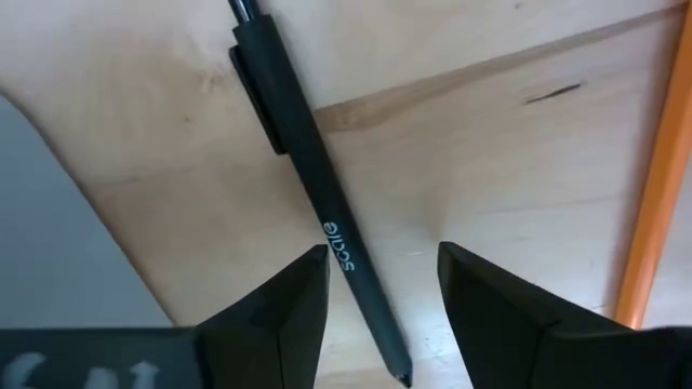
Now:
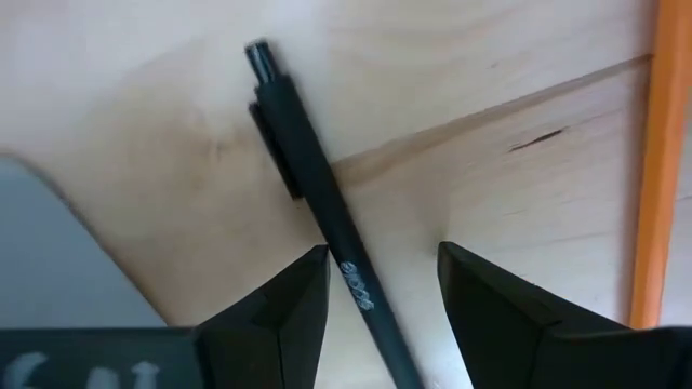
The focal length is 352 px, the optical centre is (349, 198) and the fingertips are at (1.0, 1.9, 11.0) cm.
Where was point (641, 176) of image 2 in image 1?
[655, 138]
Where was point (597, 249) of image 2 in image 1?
[599, 213]
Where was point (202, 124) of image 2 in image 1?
[195, 53]
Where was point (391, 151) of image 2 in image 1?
[387, 99]
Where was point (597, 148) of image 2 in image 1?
[614, 106]
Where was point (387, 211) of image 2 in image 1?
[379, 163]
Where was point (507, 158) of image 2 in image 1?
[519, 111]
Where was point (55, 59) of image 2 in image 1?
out of view
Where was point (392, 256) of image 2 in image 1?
[379, 216]
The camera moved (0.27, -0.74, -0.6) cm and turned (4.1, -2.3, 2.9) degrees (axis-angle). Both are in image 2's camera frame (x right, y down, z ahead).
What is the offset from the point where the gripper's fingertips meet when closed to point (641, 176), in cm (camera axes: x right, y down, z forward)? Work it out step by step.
Same point in image 1: (655, 138)
Lens distortion: small
With the camera's turn undone = (655, 138) rotated by (-4.1, 2.3, -2.9) degrees = (674, 146)
Shift in x = 674 - 641 = 33 px
Pixels from centre = 674 - 349 = 325 px
Depth = (focal length * move right - pixels from centre * move ahead) / shift = (352 * 0.27 - 325 * (-0.6)) / 33 = (95.04 - (-195)) / 33 = 290.04 / 33 = 8.8 cm
Right of the camera = (x - centre x) * depth / focal length = (641 - 349) * 8.8 / 352 = 7.3 cm
Down from the camera = (y - centre y) * depth / focal length = (176 - 198) * 8.8 / 352 = -0.6 cm
From the fingertips = (right, down, depth) - fingertips = (7.3, -0.6, 8.8) - (1.0, 1.9, 11.0) = (6.3, -2.5, -2.2) cm
Between the fingers? no
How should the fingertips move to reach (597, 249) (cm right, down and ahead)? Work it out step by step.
Same point in image 1: (599, 213)
Lens distortion: small
With the camera's turn undone = (599, 213) rotated by (-4.1, 2.3, -2.9) degrees = (623, 226)
Shift in x = 623 - 597 = 26 px
Pixels from centre = 623 - 349 = 274 px
Depth = (focal length * move right - pixels from centre * move ahead) / shift = (352 * 0.27 - 274 * (-0.6)) / 26 = (95.04 - (-164.4)) / 26 = 259.44 / 26 = 10.0 cm
Right of the camera = (x - centre x) * depth / focal length = (597 - 349) * 10.0 / 352 = 7.0 cm
Down from the camera = (y - centre y) * depth / focal length = (249 - 198) * 10.0 / 352 = 1.4 cm
From the fingertips = (right, down, depth) - fingertips = (7.0, 1.4, 10.0) - (1.0, 1.9, 11.0) = (6.0, -0.5, -1.0) cm
Between the fingers? no
